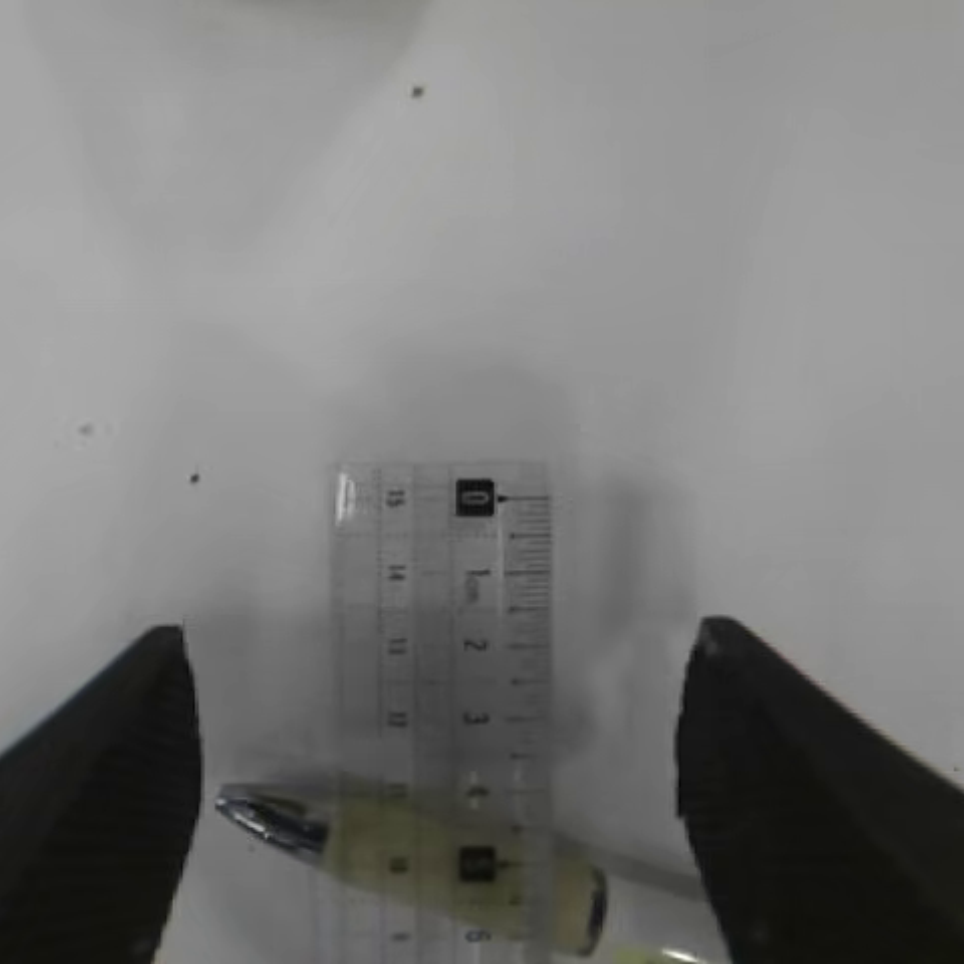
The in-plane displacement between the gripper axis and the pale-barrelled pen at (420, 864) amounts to 0.2 centimetres left and 3.7 centimetres down.
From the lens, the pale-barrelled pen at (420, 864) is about 13.8 centimetres away.
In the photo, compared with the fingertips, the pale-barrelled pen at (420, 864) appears lower.
